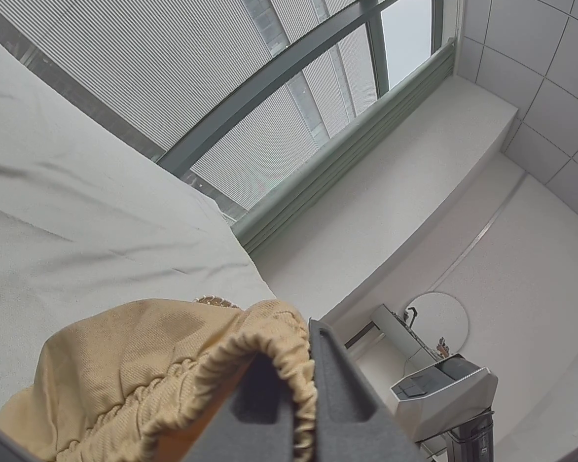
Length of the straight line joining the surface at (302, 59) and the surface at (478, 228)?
around 2.42 meters
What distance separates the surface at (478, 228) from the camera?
around 2.32 meters
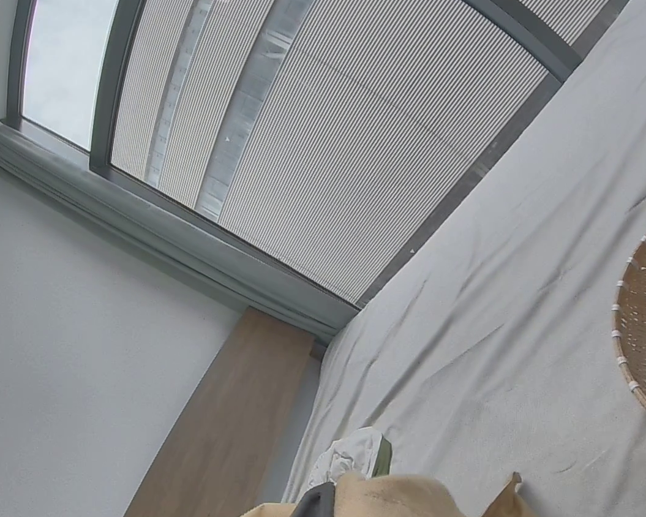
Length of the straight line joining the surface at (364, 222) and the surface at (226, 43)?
around 0.95 meters
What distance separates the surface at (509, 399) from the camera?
around 0.41 meters
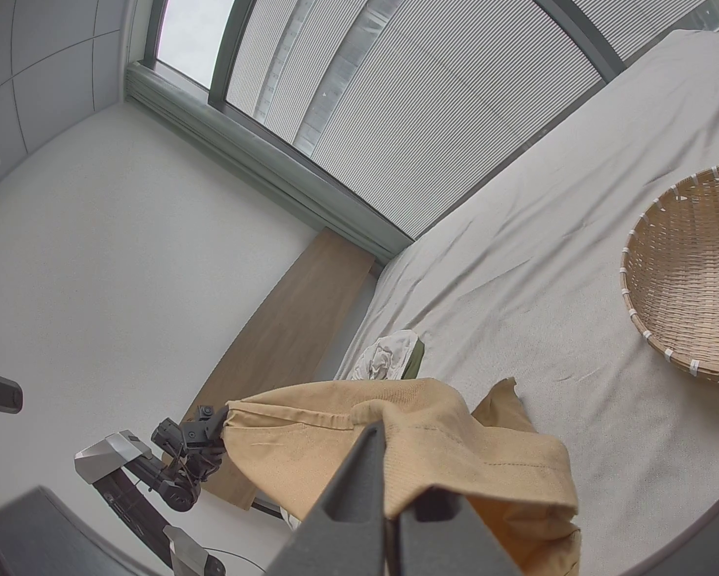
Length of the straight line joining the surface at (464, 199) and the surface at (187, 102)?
around 1.82 meters
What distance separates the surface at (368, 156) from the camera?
around 1.31 meters
